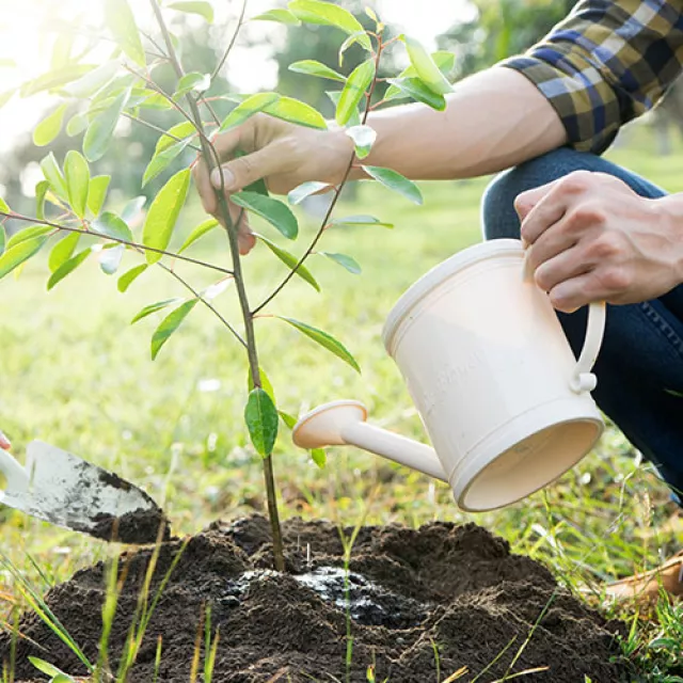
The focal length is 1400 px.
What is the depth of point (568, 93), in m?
1.07
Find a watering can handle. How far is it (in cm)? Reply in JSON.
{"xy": [589, 344], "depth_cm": 83.5}
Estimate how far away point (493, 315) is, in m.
0.85
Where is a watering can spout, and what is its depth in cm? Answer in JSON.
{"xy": [363, 437], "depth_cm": 90.6}
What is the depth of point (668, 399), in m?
1.10
